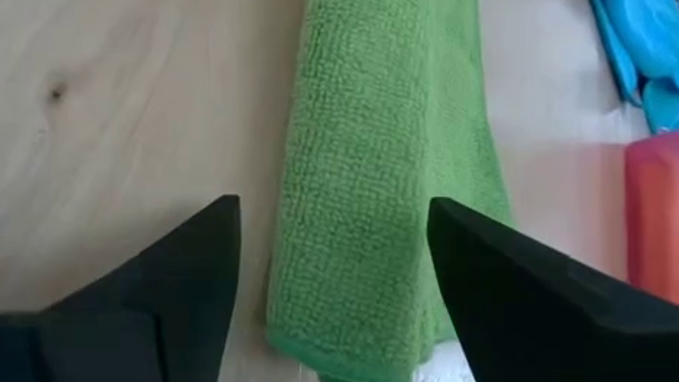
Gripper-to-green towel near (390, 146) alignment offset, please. 0.015 meters right; 0.017 meters up.
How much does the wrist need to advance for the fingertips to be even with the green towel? 0.008 meters.
